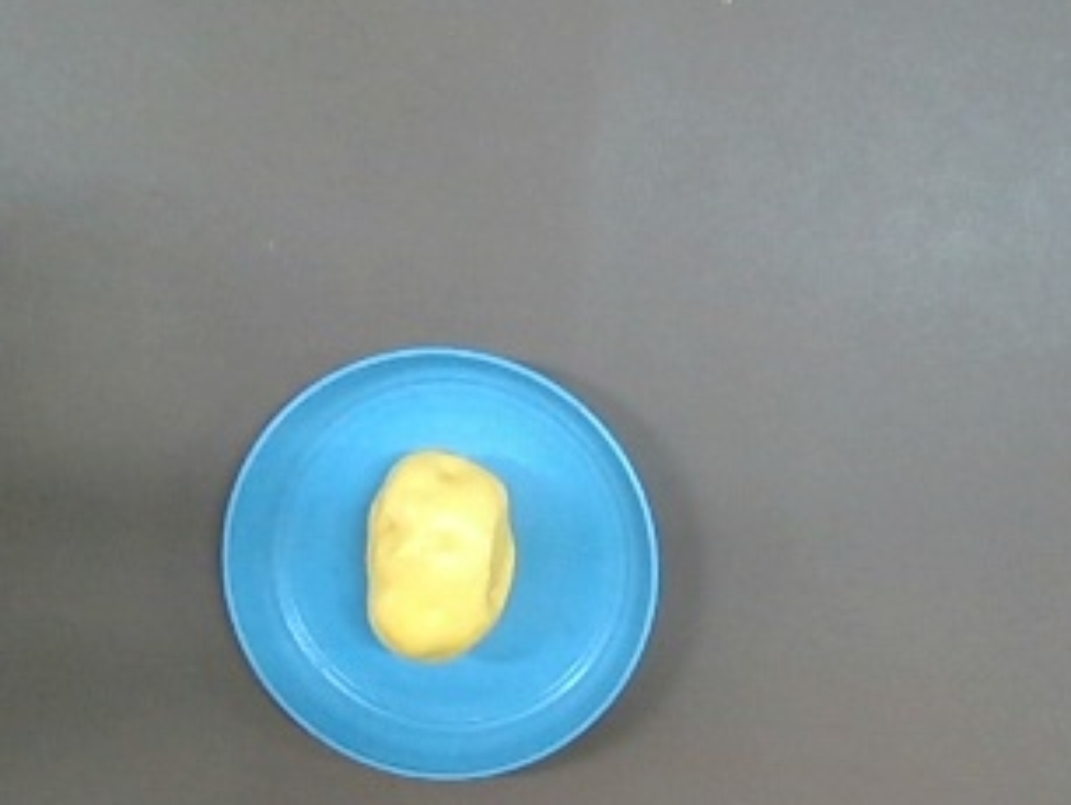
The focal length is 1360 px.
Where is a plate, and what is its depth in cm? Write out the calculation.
Location: (533, 687)
Edges: (225, 563), (656, 563)
Size in pixels = 656 − 225 = 431 px
True size ≈ 19.8 cm
Depth = focal length × true size / size in pixels = 1360 × 19.8 / 431 = 62.5 cm
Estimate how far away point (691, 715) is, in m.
0.652
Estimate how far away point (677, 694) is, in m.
0.650
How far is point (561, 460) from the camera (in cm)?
62.6
